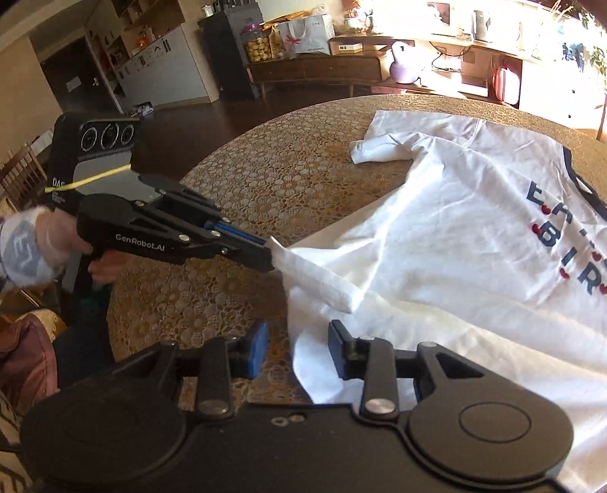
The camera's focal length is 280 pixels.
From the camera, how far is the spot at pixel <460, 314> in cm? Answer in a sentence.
The distance from the camera to the spot at pixel <460, 314> is 17.6 cm.
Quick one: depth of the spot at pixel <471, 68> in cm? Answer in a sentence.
The camera sees the spot at pixel <471, 68> at a depth of 122.4 cm.
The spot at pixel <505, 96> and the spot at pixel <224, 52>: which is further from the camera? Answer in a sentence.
Between the spot at pixel <505, 96> and the spot at pixel <224, 52>, the greater distance from the camera belongs to the spot at pixel <224, 52>.
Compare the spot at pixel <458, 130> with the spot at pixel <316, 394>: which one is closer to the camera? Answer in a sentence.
Comparing how far the spot at pixel <458, 130> and the spot at pixel <316, 394> are from the camera, the nearer is the spot at pixel <316, 394>.
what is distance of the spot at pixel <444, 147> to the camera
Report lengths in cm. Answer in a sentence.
From the viewpoint of this photo, the spot at pixel <444, 147> is 27.0 cm away.
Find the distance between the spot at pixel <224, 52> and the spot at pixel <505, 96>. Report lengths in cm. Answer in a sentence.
The distance of the spot at pixel <224, 52> from the spot at pixel <505, 96> is about 210.3 cm.
